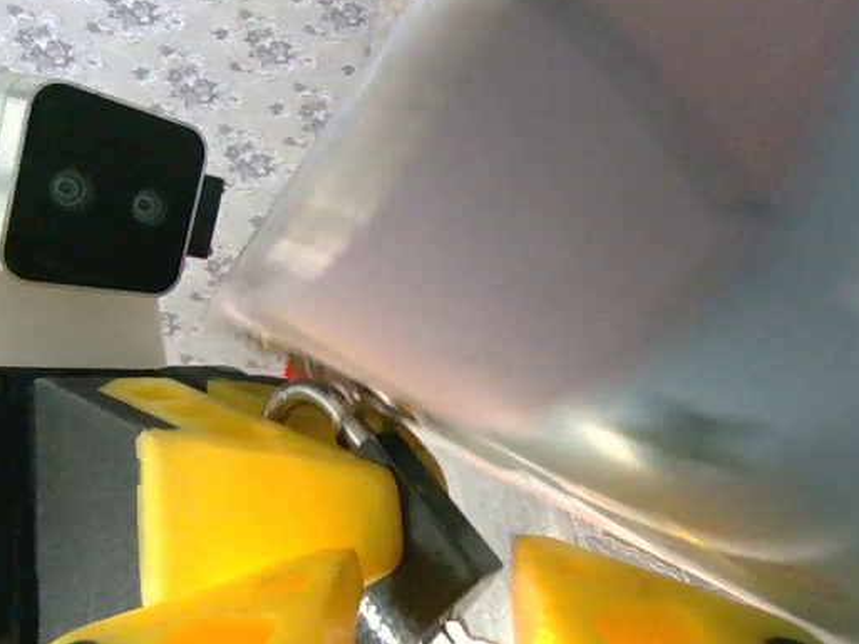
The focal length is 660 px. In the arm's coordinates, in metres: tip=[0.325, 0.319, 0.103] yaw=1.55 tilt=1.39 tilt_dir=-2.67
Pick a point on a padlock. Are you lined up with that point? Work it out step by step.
Padlock: pixel (412, 542)
Going straight down, the gripper lands at: (431, 572)
Offset right in the picture ≈ -0.002 m
Offset up in the picture ≈ 0.005 m
Picture right, in the arm's axes = (cos(yaw), sin(yaw)) = (cos(1.55), sin(1.55)) = (0.021, 1.000)
Picture up, in the arm's axes = (-sin(yaw), cos(yaw)) = (-1.000, 0.021)
Move = offset right × picture right + offset up × picture up = -0.002 × (0.021, 1.000) + 0.005 × (-1.000, 0.021) = (-0.005, -0.002) m
Target = tip + move = (0.325, 0.319) + (-0.005, -0.002) = (0.320, 0.317) m
Length of the move = √((-0.005)² + (-0.002)²) = 0.005 m
Lined up (within 0.02 m)? 0.005 < 0.02, so yes
